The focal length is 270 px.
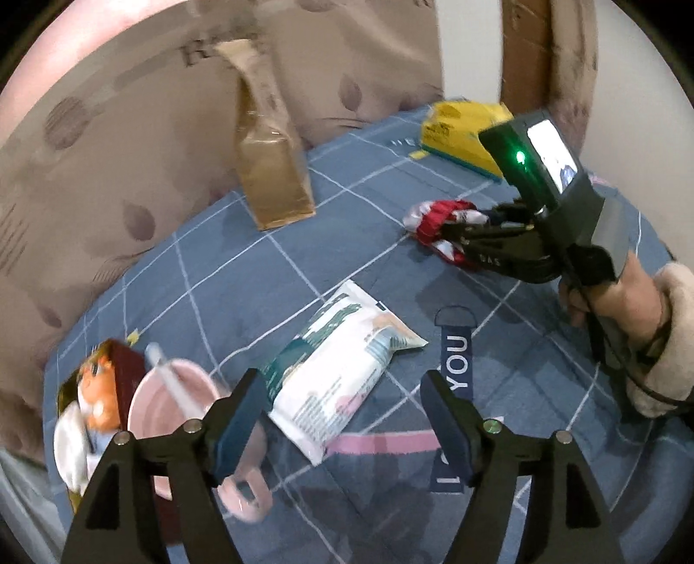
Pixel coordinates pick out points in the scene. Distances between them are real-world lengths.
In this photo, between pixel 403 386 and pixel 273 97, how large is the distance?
1.205 feet

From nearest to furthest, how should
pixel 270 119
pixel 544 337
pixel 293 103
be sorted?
pixel 544 337 < pixel 270 119 < pixel 293 103

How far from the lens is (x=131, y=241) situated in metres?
0.343

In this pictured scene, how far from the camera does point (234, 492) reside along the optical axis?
11.2cm

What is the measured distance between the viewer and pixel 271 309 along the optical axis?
26.1cm

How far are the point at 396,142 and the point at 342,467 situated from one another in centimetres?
47.7

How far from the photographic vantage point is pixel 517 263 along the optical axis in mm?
147

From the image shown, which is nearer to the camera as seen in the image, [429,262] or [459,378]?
[459,378]

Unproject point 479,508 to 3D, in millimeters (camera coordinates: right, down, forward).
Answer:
(32, 49, 42)

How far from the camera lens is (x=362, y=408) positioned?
0.193 meters

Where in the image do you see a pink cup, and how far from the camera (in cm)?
(170, 405), 16.5 cm

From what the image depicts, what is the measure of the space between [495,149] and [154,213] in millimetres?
466

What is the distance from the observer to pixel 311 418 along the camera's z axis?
0.558 ft

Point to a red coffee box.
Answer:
(100, 391)

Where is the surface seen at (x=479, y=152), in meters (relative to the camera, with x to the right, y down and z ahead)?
(0.200, -0.213, 0.307)

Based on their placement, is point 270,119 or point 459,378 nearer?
point 459,378

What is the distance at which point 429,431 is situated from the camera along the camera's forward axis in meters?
0.172

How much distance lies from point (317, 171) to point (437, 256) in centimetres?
24.8

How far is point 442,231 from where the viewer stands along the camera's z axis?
23.9 cm
